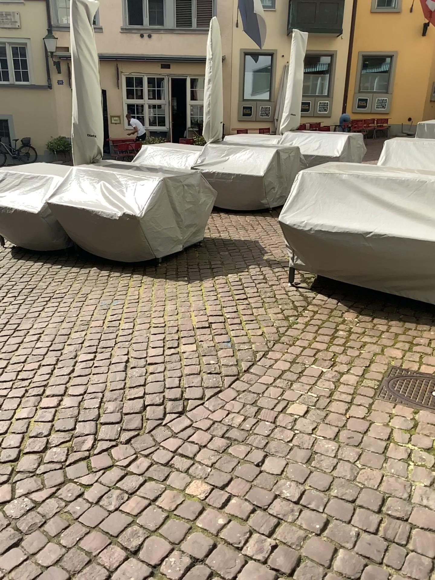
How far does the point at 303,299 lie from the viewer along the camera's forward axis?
378cm

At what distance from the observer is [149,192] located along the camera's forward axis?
4703mm

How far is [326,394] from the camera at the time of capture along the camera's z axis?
8.37 feet

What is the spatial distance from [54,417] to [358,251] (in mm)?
2236

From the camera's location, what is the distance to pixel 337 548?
66.0 inches

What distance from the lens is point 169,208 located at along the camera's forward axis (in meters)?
4.85

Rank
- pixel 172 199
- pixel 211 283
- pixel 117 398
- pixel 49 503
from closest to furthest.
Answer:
pixel 49 503
pixel 117 398
pixel 211 283
pixel 172 199

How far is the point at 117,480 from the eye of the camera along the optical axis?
6.74 feet

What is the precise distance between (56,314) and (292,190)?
209 cm

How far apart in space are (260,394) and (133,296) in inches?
70.8

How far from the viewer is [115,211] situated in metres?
4.62

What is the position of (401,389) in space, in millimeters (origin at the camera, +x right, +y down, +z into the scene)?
(969, 557, 2535)

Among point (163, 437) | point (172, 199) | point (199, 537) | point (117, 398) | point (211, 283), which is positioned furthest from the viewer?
point (172, 199)

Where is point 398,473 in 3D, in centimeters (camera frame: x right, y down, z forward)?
(74, 78, 197)

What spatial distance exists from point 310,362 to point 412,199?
1.42 meters

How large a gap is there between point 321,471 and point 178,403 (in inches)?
33.8

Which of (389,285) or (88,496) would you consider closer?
(88,496)

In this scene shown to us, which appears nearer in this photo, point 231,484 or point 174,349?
point 231,484

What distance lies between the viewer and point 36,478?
2.10 m

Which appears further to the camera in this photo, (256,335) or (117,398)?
(256,335)

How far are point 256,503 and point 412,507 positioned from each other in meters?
0.58

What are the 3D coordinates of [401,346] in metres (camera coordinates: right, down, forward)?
(1.14, 0.39, 2.99)

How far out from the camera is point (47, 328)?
141 inches
